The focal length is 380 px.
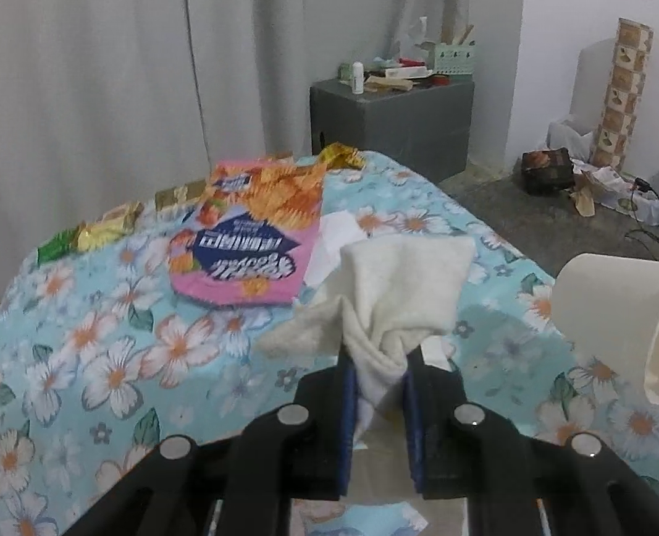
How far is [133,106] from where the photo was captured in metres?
0.938

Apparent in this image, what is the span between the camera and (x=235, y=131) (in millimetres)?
1120

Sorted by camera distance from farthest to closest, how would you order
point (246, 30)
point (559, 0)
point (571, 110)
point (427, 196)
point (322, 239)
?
point (571, 110) > point (559, 0) > point (246, 30) > point (427, 196) > point (322, 239)

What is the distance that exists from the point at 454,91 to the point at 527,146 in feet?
1.753

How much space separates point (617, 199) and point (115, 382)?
162.8cm

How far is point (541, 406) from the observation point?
20.9 cm

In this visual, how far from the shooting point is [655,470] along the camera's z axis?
151mm

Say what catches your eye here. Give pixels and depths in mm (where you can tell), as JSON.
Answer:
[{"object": "grey cabinet", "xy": [392, 126], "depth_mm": 1142}, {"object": "crumpled white cloth", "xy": [399, 293], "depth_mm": 128}, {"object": "white paper", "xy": [336, 238]}, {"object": "pink snack bag", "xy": [249, 238], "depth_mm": 356}, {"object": "floral table", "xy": [81, 367], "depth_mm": 260}]

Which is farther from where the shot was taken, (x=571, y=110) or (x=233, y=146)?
(x=571, y=110)

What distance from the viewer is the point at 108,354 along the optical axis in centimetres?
27.1

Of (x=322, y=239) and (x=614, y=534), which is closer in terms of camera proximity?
(x=614, y=534)

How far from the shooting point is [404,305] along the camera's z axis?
0.125m

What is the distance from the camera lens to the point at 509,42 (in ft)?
3.723

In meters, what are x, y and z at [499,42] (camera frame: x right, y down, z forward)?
(0.635, -0.867, 1.168)

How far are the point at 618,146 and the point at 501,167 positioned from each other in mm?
569

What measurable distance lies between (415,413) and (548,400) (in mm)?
190

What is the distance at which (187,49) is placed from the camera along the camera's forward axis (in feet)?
3.039

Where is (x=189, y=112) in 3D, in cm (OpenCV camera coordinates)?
(-43.8, -46.4, 104.0)
